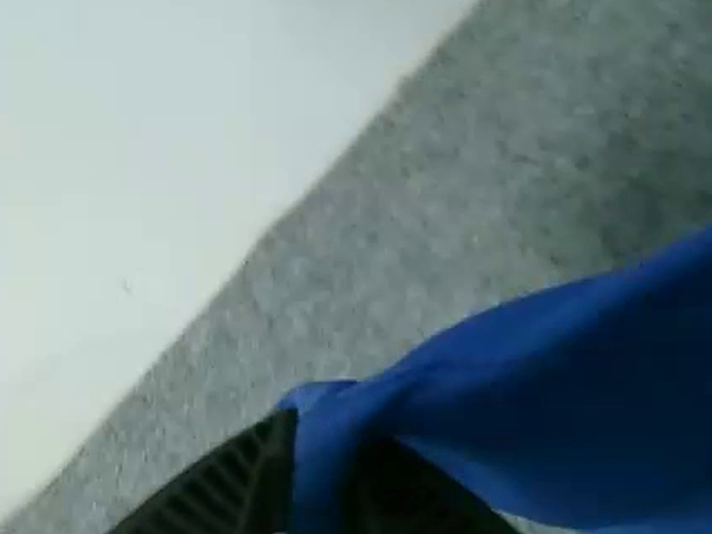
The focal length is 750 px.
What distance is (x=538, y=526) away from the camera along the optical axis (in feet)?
0.959

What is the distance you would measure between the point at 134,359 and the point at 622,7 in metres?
0.321

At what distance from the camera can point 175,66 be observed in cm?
34.3

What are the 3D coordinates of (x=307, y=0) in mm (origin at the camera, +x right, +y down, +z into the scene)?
(-22, -121, 351)

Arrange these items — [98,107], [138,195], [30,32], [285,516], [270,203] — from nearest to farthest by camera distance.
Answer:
[285,516], [30,32], [98,107], [138,195], [270,203]

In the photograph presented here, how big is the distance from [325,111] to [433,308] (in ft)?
0.392

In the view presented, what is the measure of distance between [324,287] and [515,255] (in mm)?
106

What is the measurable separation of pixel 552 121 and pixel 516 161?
0.074 feet

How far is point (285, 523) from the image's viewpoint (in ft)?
0.394

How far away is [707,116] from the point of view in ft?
0.976

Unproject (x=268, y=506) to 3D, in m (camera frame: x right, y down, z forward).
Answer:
(-0.013, 0.036, 0.113)

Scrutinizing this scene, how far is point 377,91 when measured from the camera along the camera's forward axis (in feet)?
1.291

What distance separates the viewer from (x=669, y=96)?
30.8 cm

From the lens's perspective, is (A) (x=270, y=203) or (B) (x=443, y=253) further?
(A) (x=270, y=203)

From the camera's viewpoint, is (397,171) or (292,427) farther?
(397,171)

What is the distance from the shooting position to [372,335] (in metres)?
0.363

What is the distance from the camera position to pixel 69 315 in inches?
16.10

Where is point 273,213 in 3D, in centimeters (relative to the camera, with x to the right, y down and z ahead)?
(-4.5, -3.0, 42.0)

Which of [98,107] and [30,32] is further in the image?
[98,107]

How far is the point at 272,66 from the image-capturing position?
0.364m

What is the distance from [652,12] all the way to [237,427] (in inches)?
11.00

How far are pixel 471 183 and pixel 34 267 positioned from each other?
0.717 ft

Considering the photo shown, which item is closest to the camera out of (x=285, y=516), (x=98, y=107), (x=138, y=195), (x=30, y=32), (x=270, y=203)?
(x=285, y=516)
